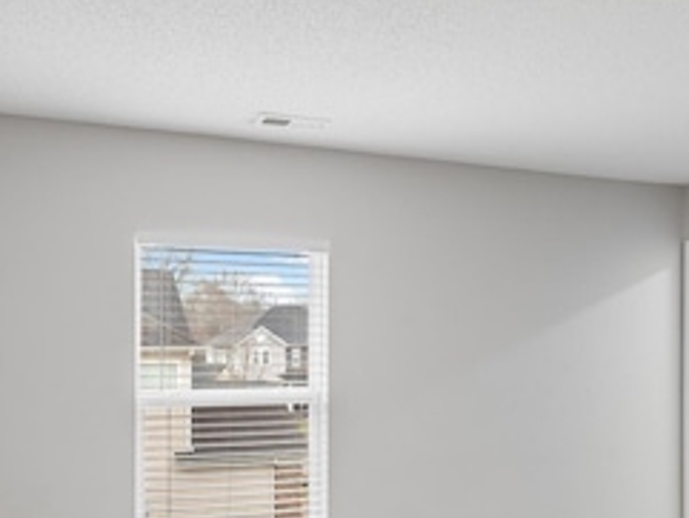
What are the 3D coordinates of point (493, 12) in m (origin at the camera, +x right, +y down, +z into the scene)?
(0.41, -0.65, 2.40)

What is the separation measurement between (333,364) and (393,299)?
444 millimetres

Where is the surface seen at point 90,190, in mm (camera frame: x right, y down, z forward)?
(-1029, -259, 3509)

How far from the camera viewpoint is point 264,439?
3756mm

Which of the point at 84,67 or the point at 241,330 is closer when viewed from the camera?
the point at 84,67

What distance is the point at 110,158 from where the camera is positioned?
140 inches

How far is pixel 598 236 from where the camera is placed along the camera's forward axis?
15.1 feet

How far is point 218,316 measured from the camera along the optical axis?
3.72 meters

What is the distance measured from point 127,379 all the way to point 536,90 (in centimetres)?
196

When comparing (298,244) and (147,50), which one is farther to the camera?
(298,244)

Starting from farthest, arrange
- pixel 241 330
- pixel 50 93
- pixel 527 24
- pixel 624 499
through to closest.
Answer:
pixel 624 499 > pixel 241 330 > pixel 50 93 > pixel 527 24

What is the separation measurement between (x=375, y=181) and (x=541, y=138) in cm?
79

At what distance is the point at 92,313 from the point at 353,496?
144cm

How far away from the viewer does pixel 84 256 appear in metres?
3.47

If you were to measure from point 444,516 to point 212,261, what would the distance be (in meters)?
1.68

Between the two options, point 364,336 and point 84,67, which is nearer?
point 84,67

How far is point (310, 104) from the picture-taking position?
3258 mm

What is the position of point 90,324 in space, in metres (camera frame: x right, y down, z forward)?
(-1.04, 0.28, 3.46)

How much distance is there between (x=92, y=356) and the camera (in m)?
3.45

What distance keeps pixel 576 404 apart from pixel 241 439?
6.08 feet

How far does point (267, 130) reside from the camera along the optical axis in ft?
11.9

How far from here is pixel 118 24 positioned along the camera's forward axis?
249 centimetres

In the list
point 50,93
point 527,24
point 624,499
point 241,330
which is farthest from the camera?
point 624,499
